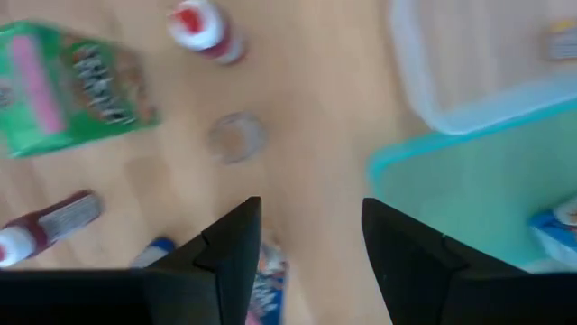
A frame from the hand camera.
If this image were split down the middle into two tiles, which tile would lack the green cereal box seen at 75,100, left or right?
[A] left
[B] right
B
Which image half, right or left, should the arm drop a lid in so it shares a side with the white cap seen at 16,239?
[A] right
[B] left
B
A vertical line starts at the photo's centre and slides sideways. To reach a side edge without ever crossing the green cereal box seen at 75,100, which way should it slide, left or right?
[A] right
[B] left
A
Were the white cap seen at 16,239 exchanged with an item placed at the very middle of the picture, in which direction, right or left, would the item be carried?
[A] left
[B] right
A
